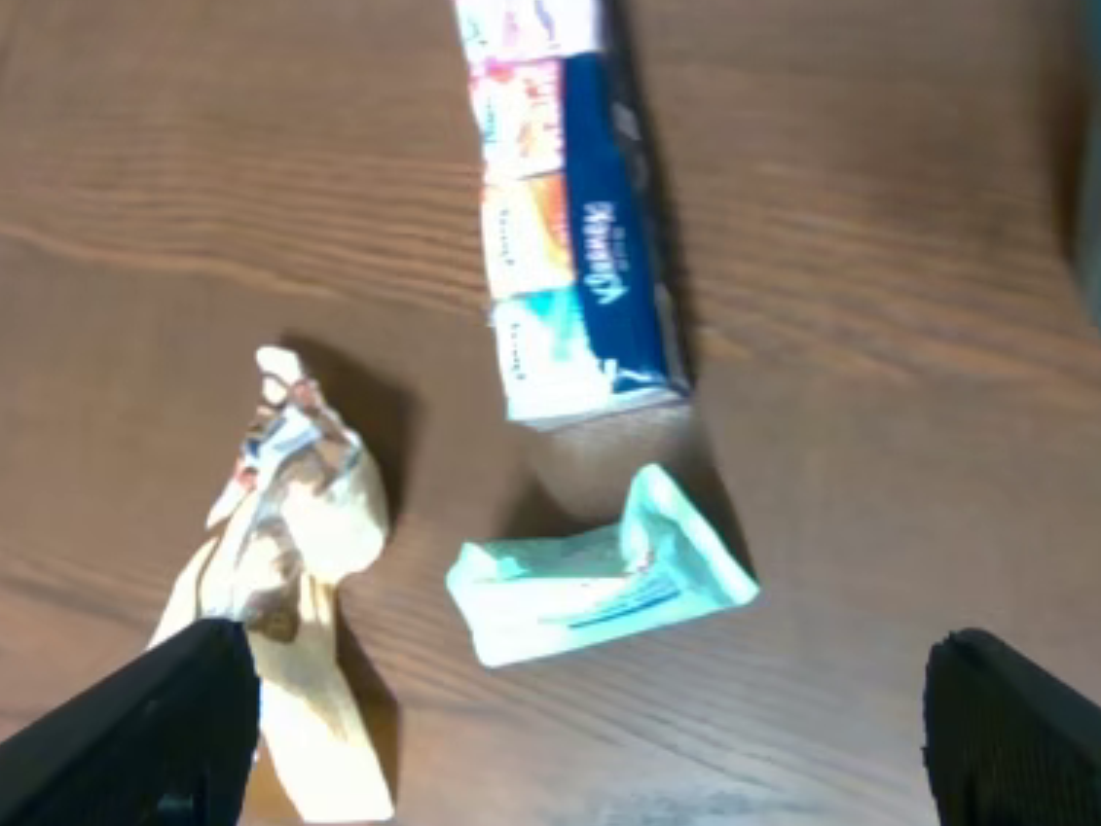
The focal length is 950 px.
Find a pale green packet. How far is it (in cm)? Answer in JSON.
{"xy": [556, 596], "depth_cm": 38.9}
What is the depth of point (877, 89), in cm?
45.1
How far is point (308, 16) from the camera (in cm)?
55.5
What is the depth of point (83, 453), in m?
0.534
